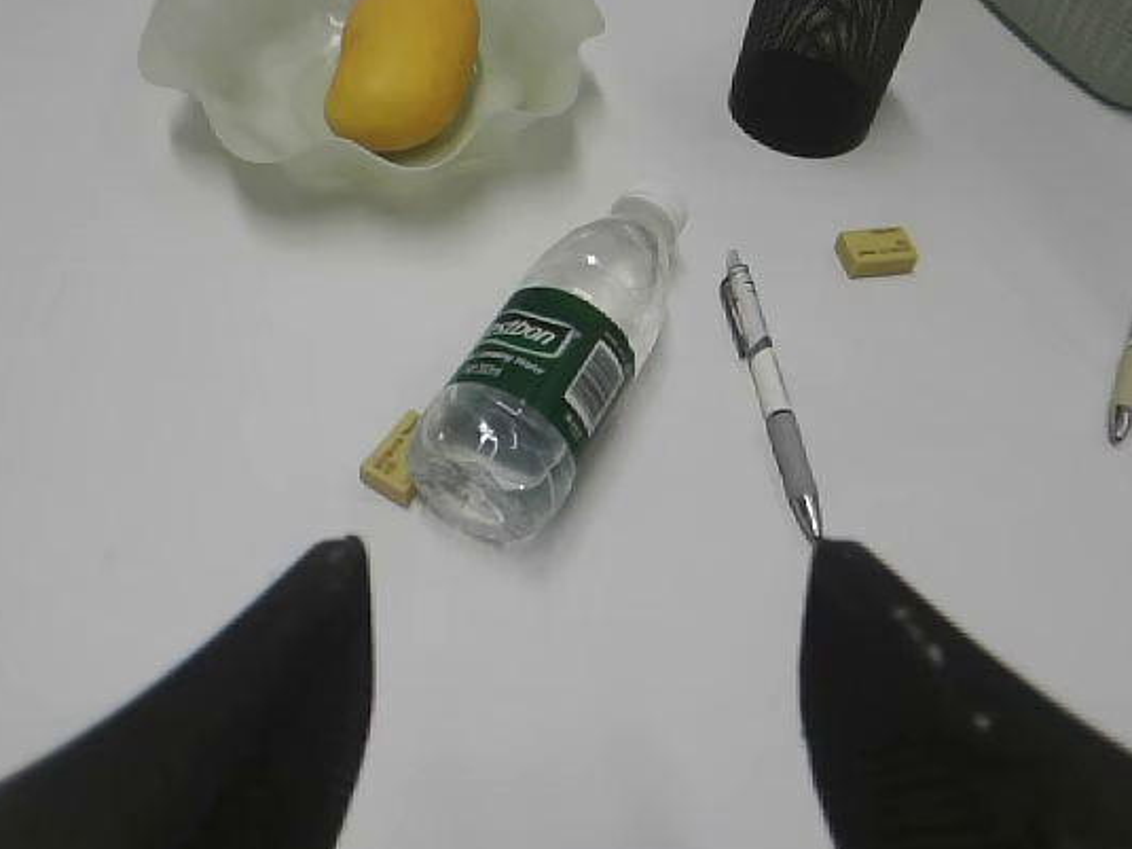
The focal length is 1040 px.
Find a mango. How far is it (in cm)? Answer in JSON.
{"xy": [413, 32], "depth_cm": 50.0}
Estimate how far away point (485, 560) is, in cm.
37.9
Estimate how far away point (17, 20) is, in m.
0.566
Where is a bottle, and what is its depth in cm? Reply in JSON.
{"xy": [498, 445], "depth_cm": 35.6}
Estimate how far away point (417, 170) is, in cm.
45.2
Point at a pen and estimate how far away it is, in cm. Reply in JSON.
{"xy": [752, 335], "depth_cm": 45.1}
